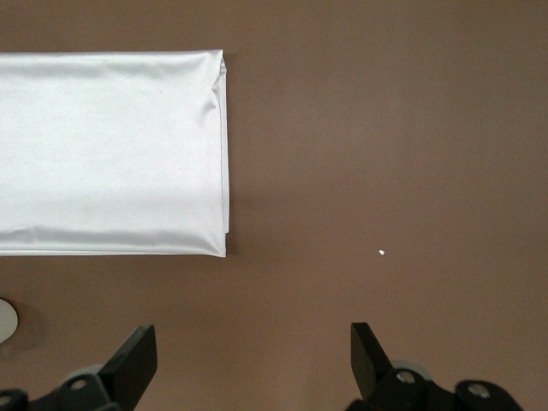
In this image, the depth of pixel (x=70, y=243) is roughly 23.3 in.
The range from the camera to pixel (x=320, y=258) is 23.5 in.
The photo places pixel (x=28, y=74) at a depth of 22.0 in.
